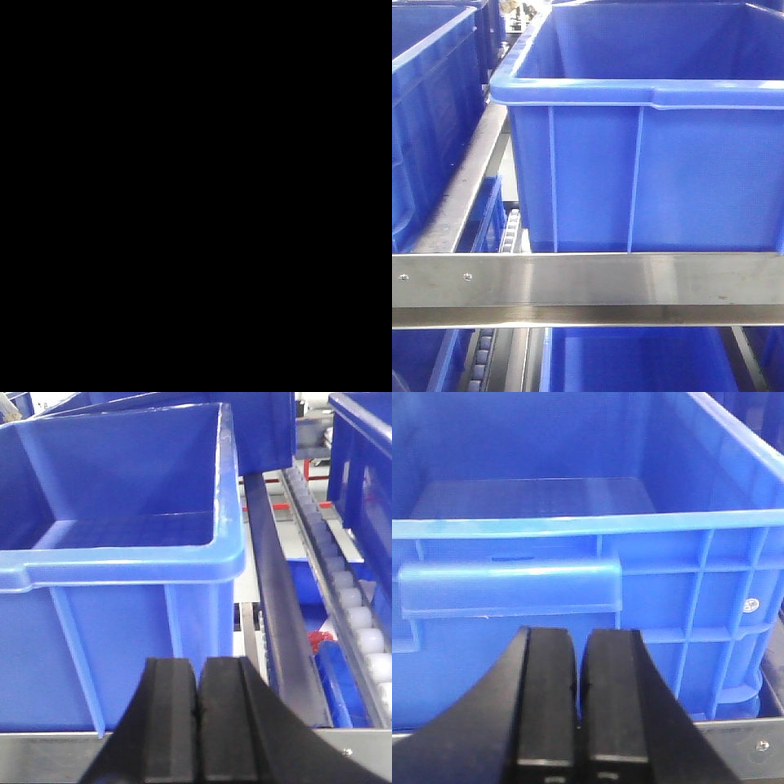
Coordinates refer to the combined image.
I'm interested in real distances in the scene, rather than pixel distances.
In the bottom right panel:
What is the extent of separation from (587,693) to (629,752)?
0.02m

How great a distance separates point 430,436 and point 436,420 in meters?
0.02

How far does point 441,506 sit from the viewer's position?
21.98 inches

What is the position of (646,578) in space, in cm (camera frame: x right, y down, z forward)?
(3.0, -0.5, 23.9)

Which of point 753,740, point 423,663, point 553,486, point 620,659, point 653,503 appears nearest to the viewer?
point 620,659

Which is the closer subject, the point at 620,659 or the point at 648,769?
the point at 648,769

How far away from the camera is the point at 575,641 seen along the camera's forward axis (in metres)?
0.27

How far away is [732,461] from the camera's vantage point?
0.32m

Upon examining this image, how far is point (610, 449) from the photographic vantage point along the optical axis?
60.6cm

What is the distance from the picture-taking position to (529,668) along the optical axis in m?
0.10

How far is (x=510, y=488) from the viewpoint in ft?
1.97

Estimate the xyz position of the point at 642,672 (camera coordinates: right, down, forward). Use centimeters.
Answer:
(1.1, 1.8, 9.7)

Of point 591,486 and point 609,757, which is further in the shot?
point 591,486

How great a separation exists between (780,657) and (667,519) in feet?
0.58

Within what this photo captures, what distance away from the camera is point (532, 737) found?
81 mm

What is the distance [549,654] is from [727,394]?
60.5cm

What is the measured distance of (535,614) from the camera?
23.2cm
